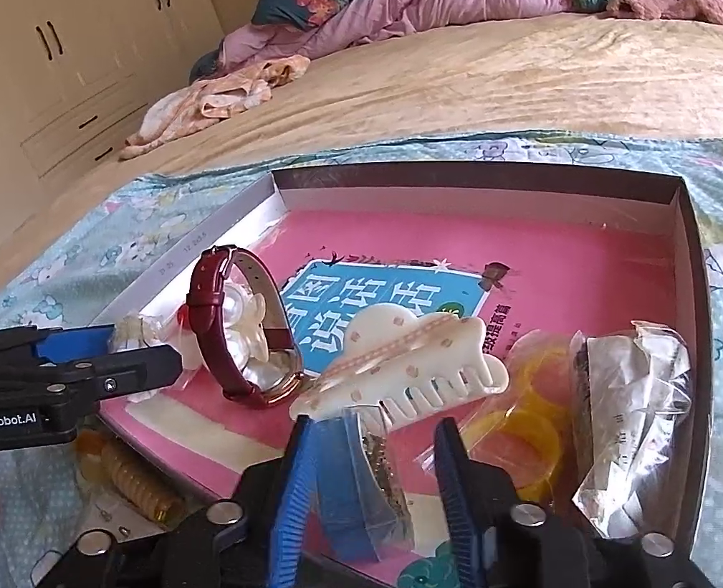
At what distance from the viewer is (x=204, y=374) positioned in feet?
0.727

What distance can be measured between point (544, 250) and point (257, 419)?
17.1 cm

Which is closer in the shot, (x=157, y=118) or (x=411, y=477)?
(x=411, y=477)

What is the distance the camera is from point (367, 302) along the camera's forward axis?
228mm

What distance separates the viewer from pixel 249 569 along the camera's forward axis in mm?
62

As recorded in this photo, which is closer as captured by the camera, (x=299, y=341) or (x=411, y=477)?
(x=411, y=477)

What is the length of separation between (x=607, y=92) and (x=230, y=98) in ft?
2.727

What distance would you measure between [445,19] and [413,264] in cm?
127.2

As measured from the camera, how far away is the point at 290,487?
87mm

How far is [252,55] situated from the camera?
127.3cm

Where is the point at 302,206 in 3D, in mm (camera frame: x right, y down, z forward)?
(-48, -70, 346)

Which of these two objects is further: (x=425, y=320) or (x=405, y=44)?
(x=405, y=44)

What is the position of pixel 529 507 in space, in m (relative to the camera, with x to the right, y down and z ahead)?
(0.032, 0.040, 0.073)

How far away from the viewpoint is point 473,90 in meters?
0.511

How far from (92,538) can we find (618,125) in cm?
45.3

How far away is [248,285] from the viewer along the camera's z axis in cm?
19.9

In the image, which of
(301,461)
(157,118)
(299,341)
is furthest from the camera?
(157,118)

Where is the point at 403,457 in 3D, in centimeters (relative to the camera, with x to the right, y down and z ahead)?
(1.5, 6.0, 15.3)

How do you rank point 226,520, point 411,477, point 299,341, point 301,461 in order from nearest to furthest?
point 226,520 < point 301,461 < point 411,477 < point 299,341

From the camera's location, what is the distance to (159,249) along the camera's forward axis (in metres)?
0.378

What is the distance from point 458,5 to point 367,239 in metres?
1.236

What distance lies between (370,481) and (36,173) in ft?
7.585

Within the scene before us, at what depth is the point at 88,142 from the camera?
6.181ft
